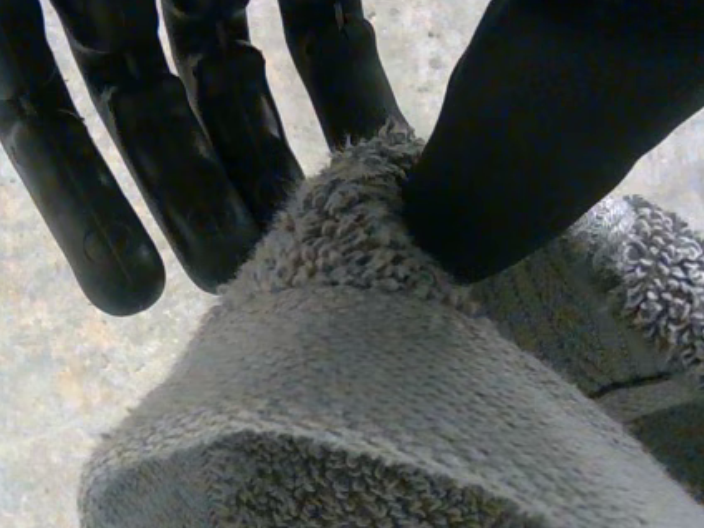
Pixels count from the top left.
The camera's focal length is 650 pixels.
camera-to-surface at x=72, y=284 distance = 57.0 cm.
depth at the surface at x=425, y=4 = 66.0 cm.
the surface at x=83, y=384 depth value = 57.5 cm.
